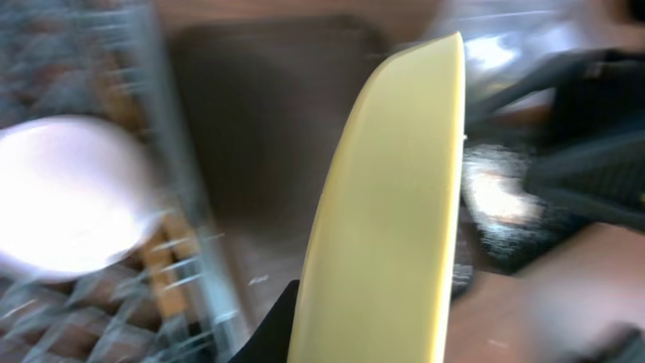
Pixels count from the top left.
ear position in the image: ear not found
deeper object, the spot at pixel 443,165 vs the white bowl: the white bowl
